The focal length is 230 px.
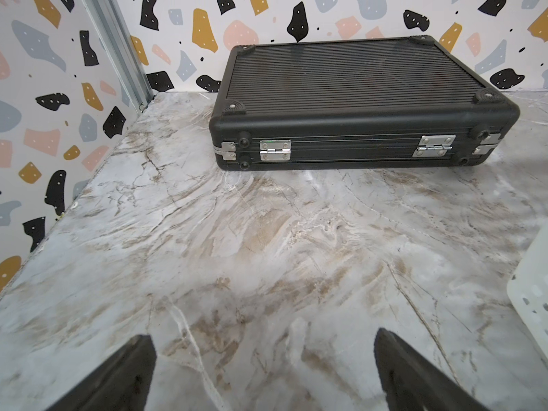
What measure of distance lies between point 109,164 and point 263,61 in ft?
0.781

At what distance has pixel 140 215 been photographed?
0.769 ft

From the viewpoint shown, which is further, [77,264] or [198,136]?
[198,136]

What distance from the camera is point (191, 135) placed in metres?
0.322

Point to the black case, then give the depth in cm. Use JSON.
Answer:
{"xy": [348, 88], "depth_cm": 25.8}

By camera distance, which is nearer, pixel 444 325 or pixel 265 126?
pixel 444 325

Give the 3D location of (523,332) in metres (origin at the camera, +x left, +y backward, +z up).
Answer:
(-0.170, -0.161, -0.081)

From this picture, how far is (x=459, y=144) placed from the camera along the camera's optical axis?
0.783ft

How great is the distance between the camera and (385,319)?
0.168m

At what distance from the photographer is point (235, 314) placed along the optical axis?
0.172 m

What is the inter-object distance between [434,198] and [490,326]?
4.42 inches

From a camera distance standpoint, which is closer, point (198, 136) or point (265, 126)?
point (265, 126)

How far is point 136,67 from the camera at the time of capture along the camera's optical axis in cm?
39.8

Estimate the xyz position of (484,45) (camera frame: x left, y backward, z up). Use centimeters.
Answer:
(-31.2, -36.2, 22.3)

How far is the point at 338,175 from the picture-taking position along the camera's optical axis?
26.1cm

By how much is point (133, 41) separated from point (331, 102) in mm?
360

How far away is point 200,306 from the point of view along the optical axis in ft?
0.579

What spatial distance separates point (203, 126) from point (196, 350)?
27.3 cm
